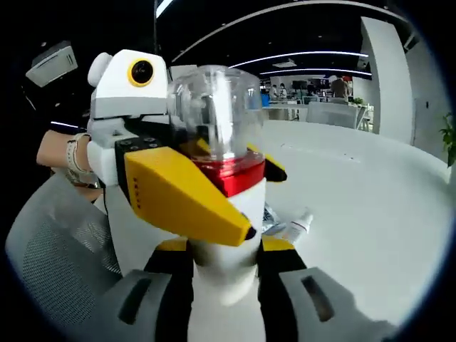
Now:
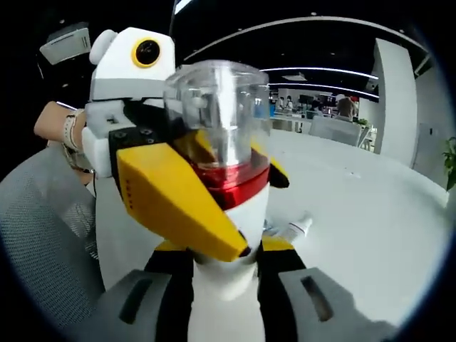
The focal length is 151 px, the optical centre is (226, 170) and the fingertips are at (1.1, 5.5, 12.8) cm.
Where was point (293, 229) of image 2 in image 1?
[296, 227]
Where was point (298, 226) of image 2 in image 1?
[300, 224]
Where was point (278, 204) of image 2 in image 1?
[277, 202]
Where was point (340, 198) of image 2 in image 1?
[339, 188]
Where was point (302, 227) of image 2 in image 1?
[304, 225]
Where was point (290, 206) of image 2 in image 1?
[289, 203]
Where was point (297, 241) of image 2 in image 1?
[299, 239]
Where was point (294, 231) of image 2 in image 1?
[296, 229]
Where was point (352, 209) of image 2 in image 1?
[351, 198]
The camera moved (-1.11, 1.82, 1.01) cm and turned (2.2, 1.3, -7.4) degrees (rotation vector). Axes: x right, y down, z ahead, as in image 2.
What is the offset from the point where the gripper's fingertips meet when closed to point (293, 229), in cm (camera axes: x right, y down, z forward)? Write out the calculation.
Same point in image 1: (296, 227)
Lens distortion: too large to triangulate
Depth by eye ≈ 15.7 cm
Right of the camera ≈ 8.1 cm
Down from the camera ≈ 7.0 cm
Offset = (right, down, depth) − fingertips = (8.1, 7.0, 15.7) − (1.1, 5.5, 12.8) = (7.0, 1.5, 2.9) cm
Between the fingers? no
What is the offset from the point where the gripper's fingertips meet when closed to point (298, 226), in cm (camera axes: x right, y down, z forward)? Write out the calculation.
Same point in image 1: (300, 224)
Lens distortion: large, but it mostly cancels out here
With the camera's turn undone = (300, 224) rotated by (-2.2, -1.3, 7.4) degrees = (289, 239)
Parallax in y = 239 − 226 = 13 px
Pixels from centre = 239 − 170 = 69 px
Depth = (focal length × move down − pixels from centre × move ahead) ÷ parallax = (151 × 1.82 − 69 × 1.01) ÷ 13 = (274.82 − 69.69) ÷ 13 = 205.13 ÷ 13 = 15.8 cm
Right of the camera ≈ 8.8 cm
Down from the camera ≈ 6.8 cm
Offset = (right, down, depth) − fingertips = (8.8, 6.8, 15.8) − (1.1, 5.5, 12.8) = (7.7, 1.3, 3.0) cm
Between the fingers? no
